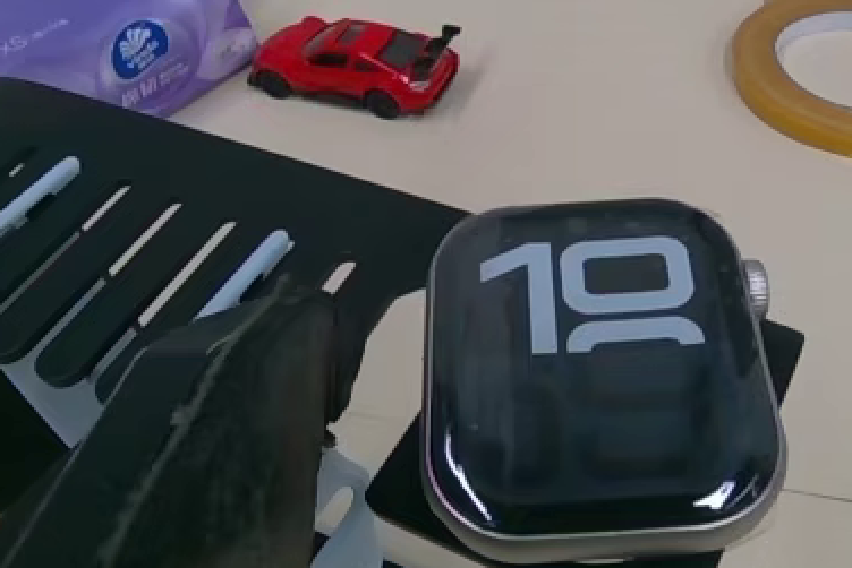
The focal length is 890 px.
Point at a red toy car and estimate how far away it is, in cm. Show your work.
Pixel: (352, 62)
Endpoints: (255, 60), (456, 73)
Size in the image = √((456 - 255)² + (73 - 60)²) = 201 px
True size ≈ 9.5 cm
Depth = focal length × true size / size in the image = 890 × 9.5 / 201 = 42.1 cm
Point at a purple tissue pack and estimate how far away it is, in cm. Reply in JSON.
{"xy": [57, 14], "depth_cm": 35.8}
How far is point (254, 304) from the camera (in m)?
0.09
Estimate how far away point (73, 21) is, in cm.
35.8
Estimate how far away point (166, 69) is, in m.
0.39
